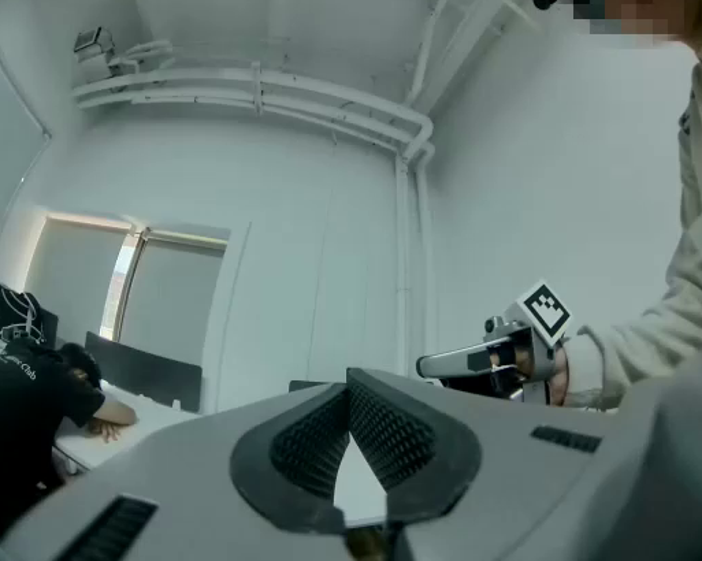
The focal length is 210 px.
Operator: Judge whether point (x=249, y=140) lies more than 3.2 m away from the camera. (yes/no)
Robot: no
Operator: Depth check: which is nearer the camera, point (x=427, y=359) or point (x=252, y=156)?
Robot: point (x=427, y=359)
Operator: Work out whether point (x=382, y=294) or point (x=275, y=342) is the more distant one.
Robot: point (x=382, y=294)
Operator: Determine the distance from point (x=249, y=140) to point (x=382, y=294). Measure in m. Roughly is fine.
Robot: approximately 1.6 m
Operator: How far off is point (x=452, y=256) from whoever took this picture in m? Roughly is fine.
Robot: approximately 1.4 m
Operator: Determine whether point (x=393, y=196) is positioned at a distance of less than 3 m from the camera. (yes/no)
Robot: yes
